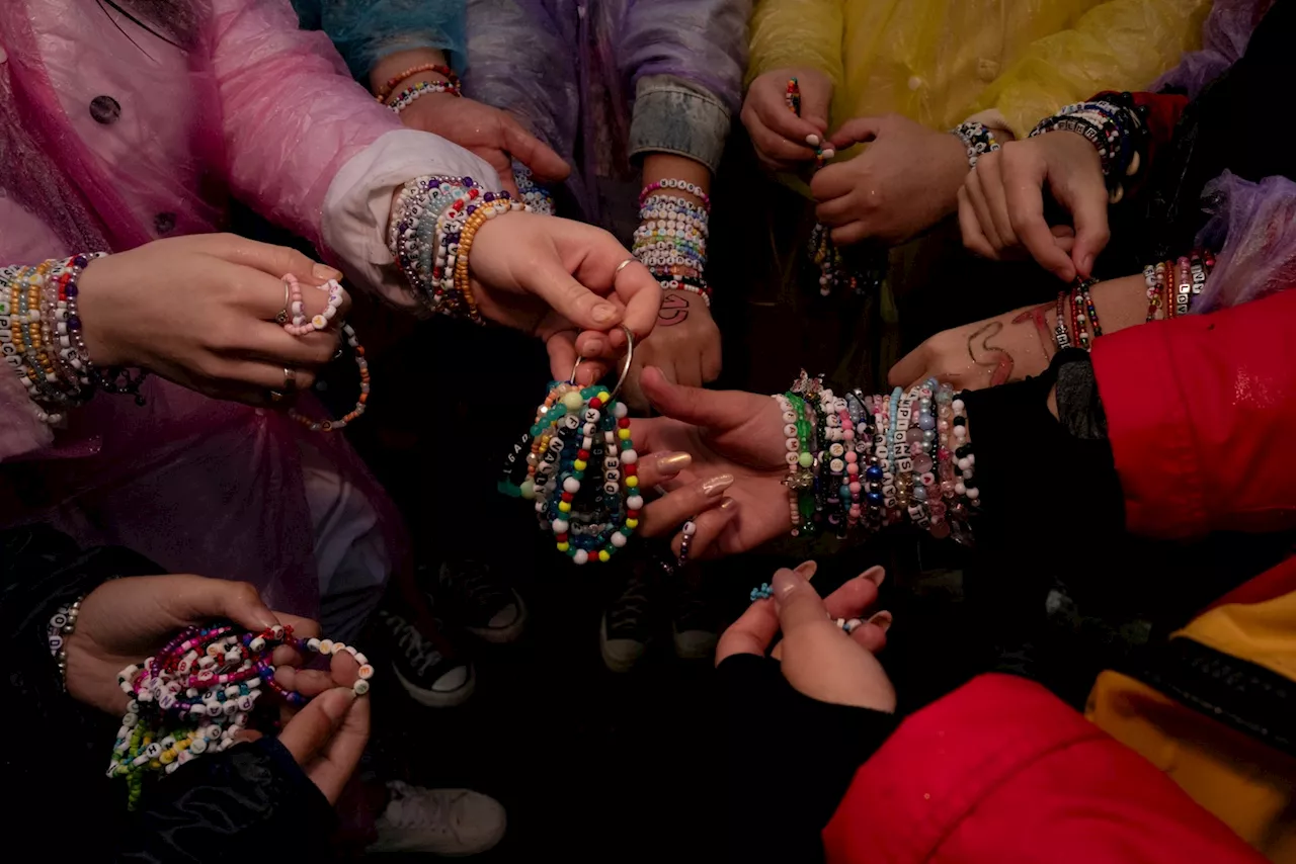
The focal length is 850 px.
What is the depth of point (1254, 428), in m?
0.389
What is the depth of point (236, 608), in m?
0.427
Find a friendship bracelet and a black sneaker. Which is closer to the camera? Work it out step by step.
Friendship bracelet: at (63, 635), depth ≈ 43.9 cm
Black sneaker: at (629, 620), depth ≈ 84.3 cm
Comparison: 43.9 < 84.3
Closer: friendship bracelet
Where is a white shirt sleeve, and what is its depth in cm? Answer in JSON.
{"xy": [375, 204], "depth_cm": 49.0}
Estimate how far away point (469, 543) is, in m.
0.902
